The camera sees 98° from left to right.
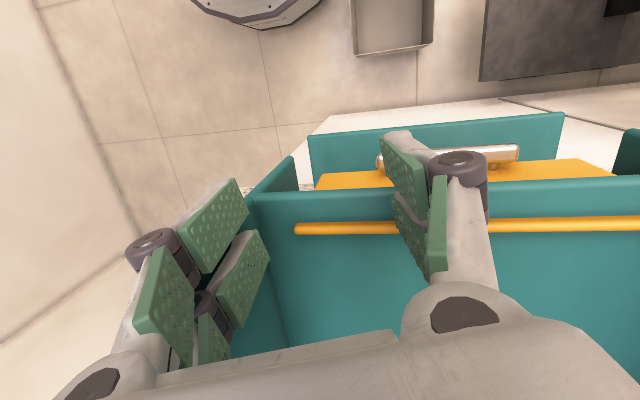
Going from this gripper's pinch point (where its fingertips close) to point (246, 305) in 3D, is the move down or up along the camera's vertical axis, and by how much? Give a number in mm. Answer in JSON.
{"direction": "down", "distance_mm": 38}

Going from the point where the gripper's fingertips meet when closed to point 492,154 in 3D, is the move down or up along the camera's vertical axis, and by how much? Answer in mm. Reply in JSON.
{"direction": "up", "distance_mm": 40}

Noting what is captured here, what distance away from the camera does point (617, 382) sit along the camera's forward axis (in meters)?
0.025

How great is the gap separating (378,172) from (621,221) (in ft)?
0.467

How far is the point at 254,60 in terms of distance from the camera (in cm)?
114.2

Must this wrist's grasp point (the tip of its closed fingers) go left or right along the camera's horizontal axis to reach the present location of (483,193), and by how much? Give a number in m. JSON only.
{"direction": "right", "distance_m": 0.047}

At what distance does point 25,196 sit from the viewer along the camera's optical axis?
115.9 cm

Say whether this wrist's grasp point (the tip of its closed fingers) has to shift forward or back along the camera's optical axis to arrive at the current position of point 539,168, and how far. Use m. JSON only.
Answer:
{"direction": "forward", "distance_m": 0.069}

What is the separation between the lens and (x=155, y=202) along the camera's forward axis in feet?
5.104

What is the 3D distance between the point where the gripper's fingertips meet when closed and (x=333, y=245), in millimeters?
48

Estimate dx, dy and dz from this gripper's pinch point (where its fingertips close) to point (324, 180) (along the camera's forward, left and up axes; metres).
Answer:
(0.103, -0.005, 0.024)

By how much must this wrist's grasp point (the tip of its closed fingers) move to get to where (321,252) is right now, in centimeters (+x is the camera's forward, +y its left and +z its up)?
(4.7, -0.2, -2.6)

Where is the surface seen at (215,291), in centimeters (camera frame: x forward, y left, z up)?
(11.2, 4.2, -3.7)

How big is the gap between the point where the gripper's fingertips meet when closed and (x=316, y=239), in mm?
46

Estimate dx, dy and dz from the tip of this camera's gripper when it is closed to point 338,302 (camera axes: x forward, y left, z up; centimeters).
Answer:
(6.2, -1.4, -6.3)

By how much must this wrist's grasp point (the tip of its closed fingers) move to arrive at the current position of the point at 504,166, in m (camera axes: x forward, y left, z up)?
(0.081, -0.141, 0.033)

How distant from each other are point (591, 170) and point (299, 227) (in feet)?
0.644

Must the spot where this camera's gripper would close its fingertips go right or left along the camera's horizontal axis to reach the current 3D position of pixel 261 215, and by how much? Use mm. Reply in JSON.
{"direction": "left", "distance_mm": 35}

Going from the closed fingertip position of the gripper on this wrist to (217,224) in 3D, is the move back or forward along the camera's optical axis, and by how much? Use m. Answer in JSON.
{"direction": "back", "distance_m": 0.018}

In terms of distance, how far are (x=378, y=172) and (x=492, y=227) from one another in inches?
4.17
